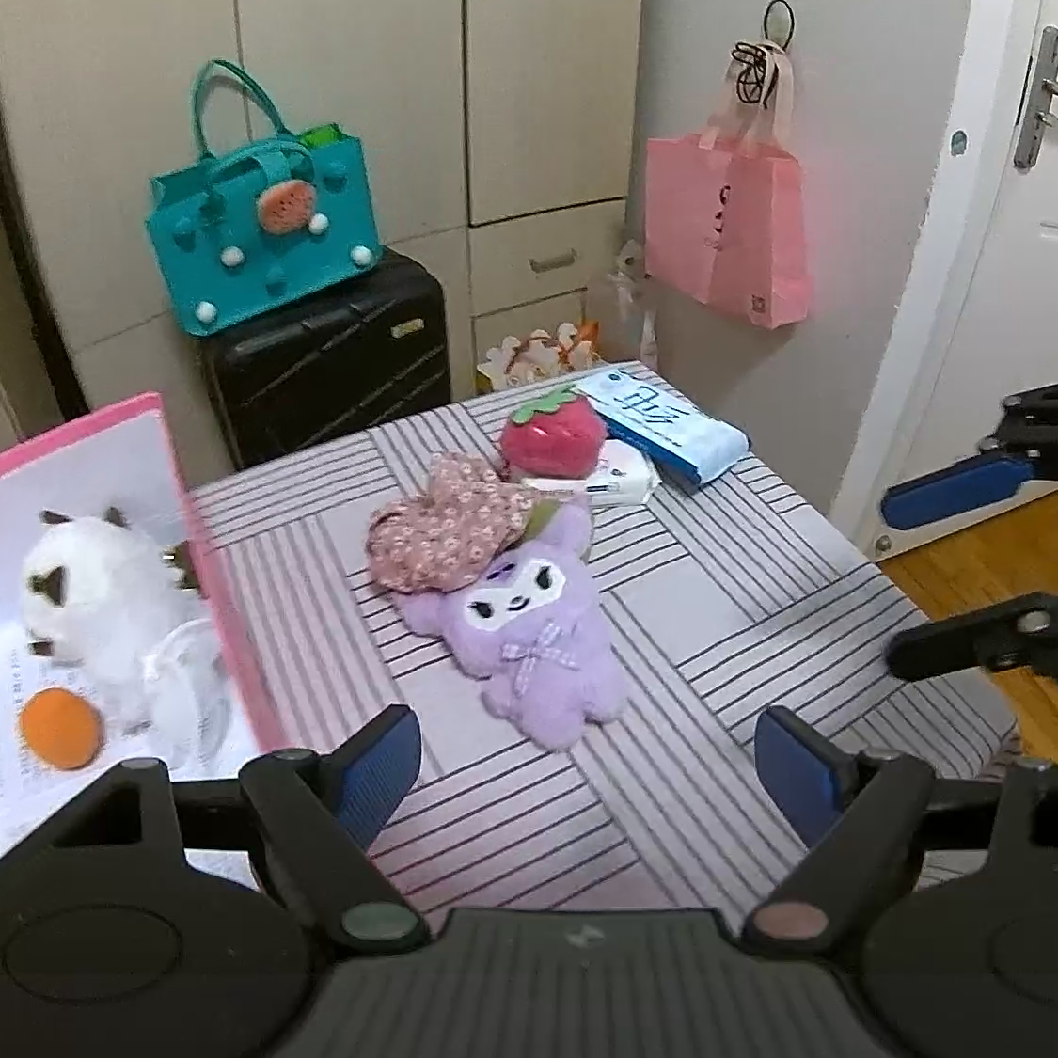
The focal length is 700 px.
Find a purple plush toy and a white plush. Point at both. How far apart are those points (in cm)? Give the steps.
Purple plush toy: at (528, 629), depth ≈ 30.7 cm
White plush: at (100, 591), depth ≈ 28.0 cm
Difference across the image ≈ 20.8 cm
Depth difference = 30.7 − 28.0 = 2.7 cm
Distance = √(difference across the image² + depth difference²) = √(20.8² + 2.7²) = 21.0 cm
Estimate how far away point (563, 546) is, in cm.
33.3
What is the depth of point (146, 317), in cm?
84.2
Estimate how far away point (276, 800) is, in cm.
8.4
